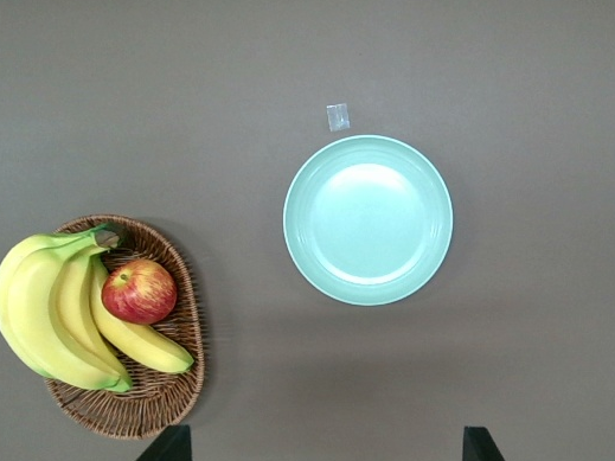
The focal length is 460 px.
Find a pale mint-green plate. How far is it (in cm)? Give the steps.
Pixel: (369, 204)
Edges: (367, 135), (367, 305)
Span in pixels = 305 - 135 = 170 px
True span: about 19.8 cm
Distance = focal length * true span / span in pixels = 460 * 19.8 / 170 = 53.6 cm
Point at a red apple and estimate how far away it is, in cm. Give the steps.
Pixel: (139, 292)
Edges: (116, 269), (163, 316)
Span in pixels = sqrt((163 - 116)^2 + (316 - 269)^2) = 66 px
True span: about 7.6 cm
Distance = focal length * true span / span in pixels = 460 * 7.6 / 66 = 53.0 cm
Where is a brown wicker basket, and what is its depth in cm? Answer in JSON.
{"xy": [158, 402], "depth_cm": 57.6}
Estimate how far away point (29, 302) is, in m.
0.463
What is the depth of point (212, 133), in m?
0.551
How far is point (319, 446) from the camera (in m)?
0.593
